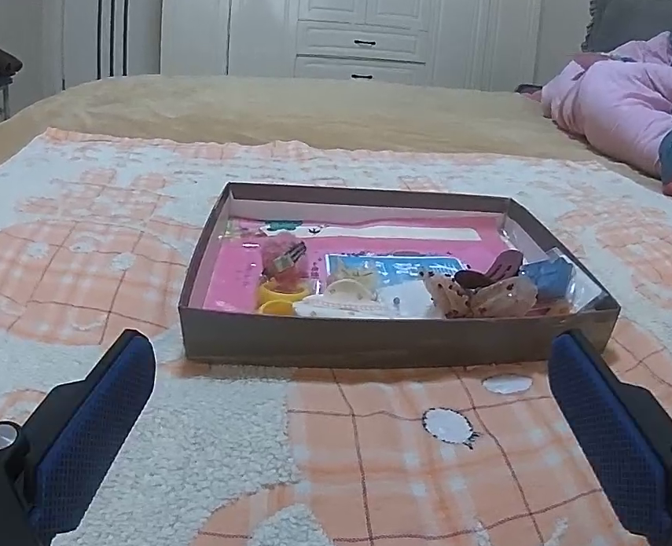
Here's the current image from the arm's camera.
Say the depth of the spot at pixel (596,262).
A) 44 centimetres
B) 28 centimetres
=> A
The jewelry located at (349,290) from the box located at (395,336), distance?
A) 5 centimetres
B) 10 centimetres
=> A
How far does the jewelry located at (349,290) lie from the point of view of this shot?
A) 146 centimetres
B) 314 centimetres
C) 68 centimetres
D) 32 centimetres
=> D
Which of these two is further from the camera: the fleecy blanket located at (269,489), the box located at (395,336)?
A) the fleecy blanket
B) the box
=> B
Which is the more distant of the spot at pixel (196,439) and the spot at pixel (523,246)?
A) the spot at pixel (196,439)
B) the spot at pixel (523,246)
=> B
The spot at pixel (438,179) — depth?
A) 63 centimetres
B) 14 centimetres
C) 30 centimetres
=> A
